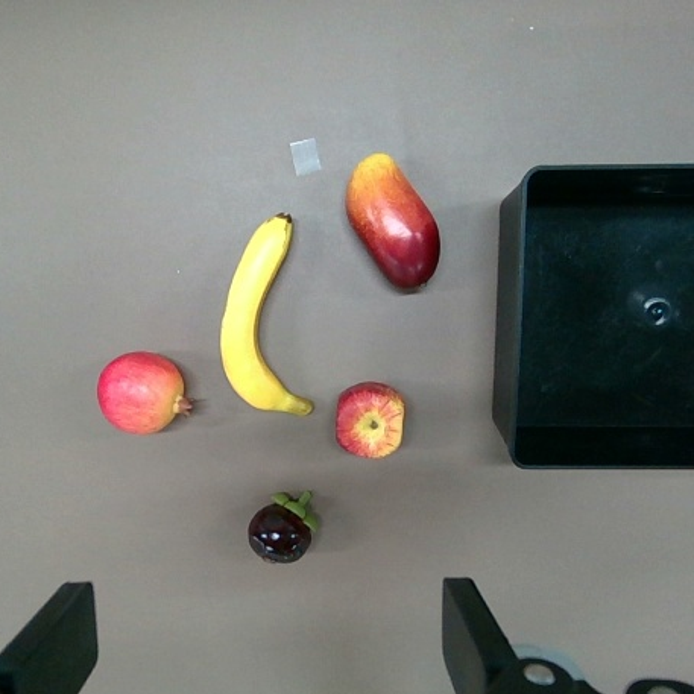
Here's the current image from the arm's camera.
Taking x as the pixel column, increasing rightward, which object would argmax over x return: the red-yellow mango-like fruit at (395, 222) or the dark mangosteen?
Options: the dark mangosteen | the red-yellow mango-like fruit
the red-yellow mango-like fruit
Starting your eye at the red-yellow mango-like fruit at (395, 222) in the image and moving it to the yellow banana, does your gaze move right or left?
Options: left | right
left
